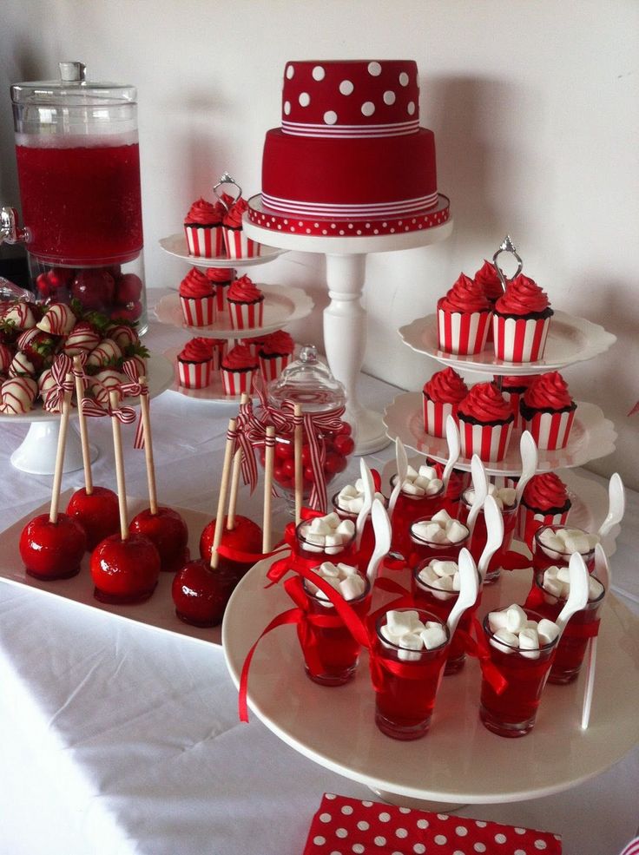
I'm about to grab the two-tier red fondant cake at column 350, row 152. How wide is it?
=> ~7.3 inches.
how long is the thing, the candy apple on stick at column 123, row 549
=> ~7.6 inches.
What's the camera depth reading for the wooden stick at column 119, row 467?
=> ~45.9 inches.
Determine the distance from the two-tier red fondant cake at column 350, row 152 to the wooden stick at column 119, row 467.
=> ~16.1 inches.
